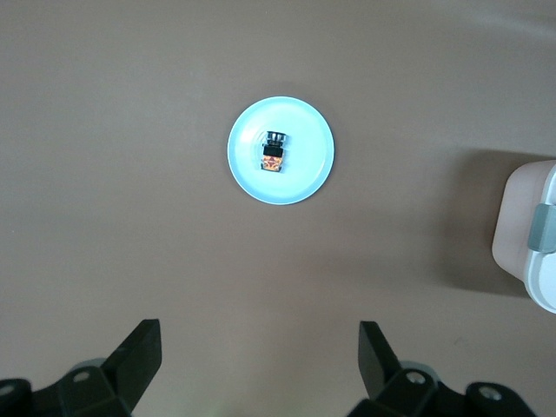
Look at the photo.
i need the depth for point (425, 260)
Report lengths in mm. 618
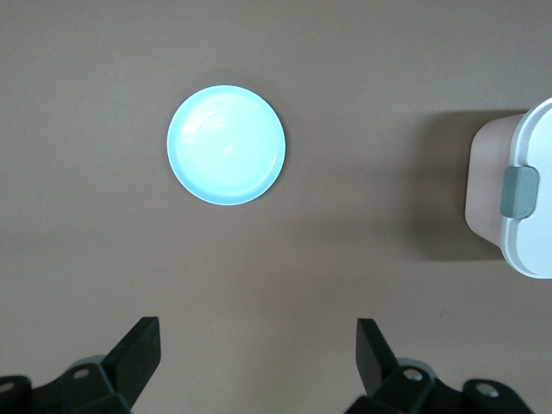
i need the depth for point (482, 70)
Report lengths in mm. 529
